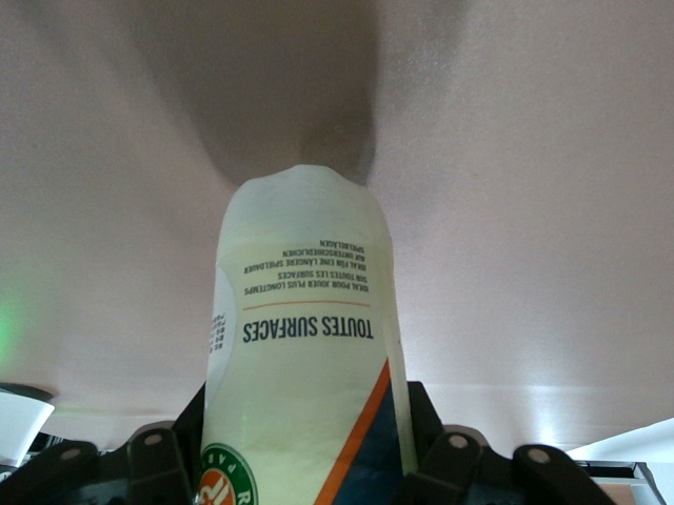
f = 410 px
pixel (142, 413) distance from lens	72.2 cm
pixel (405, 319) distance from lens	33.3 cm
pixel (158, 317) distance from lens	34.7 cm
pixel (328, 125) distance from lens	17.2 cm
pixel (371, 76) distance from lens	15.2 cm
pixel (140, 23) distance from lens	13.7 cm
